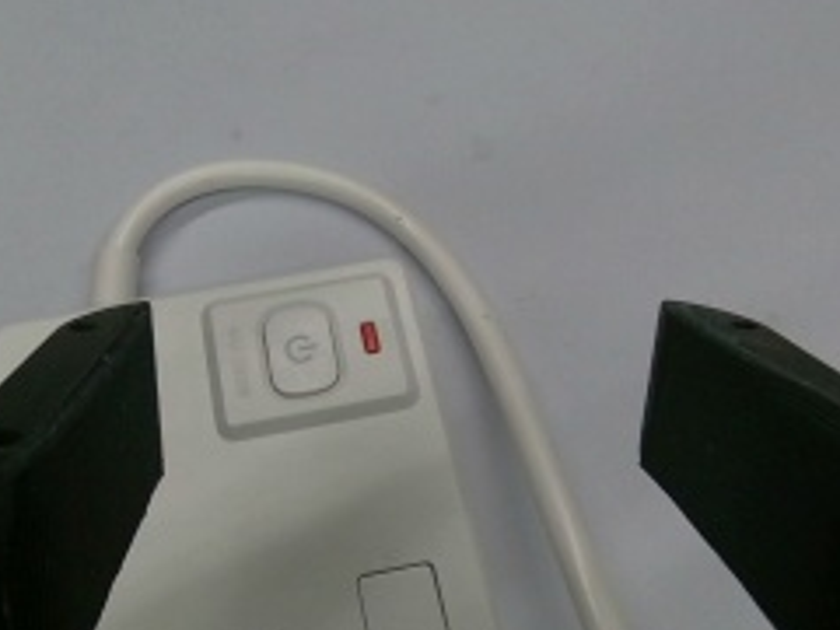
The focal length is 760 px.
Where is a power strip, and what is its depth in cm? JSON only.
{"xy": [288, 540], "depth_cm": 13.6}
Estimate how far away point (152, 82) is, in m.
0.207
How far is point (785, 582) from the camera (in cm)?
8.2
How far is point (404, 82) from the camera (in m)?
0.207
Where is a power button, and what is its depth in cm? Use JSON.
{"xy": [299, 351], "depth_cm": 14.8}
